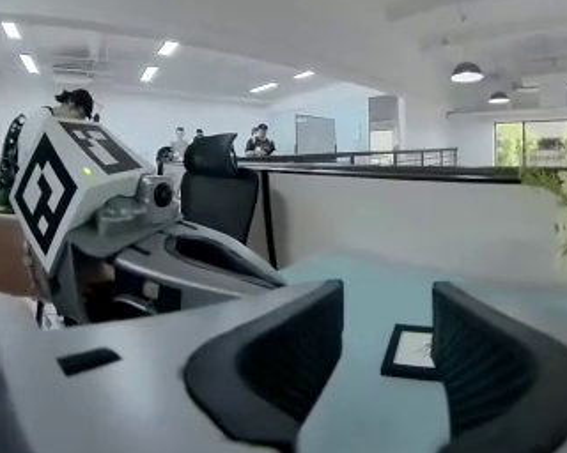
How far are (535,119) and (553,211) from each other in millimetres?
5905

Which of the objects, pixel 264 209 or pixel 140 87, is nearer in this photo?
pixel 264 209

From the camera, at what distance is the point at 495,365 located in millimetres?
63

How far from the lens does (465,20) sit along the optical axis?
9.125ft

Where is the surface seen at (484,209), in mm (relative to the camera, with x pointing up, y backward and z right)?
(16, -483, 435)

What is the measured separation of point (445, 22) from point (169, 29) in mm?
4125

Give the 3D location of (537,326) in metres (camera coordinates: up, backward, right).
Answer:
(-0.034, -0.054, 0.066)

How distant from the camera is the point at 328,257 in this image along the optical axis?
2.700 feet

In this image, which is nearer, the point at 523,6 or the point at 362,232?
the point at 362,232

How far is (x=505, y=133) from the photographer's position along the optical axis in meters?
3.97

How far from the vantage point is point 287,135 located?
5.31 meters

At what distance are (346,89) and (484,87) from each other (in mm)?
3179

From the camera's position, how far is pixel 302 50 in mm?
3192

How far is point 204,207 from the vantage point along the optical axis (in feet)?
3.95

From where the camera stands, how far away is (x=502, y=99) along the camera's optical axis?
379.6 centimetres

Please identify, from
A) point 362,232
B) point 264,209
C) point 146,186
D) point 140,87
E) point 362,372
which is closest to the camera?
point 146,186

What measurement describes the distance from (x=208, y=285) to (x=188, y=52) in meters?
5.95

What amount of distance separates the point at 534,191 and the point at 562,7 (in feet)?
15.61

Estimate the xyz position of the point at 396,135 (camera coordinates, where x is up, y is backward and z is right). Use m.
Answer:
(1.872, -5.010, 2.281)

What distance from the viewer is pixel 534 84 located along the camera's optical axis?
10.742ft

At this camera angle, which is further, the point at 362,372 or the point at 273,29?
the point at 273,29

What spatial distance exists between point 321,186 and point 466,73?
12.253 ft

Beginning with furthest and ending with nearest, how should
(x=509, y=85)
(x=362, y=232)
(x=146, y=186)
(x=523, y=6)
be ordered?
(x=509, y=85), (x=523, y=6), (x=362, y=232), (x=146, y=186)
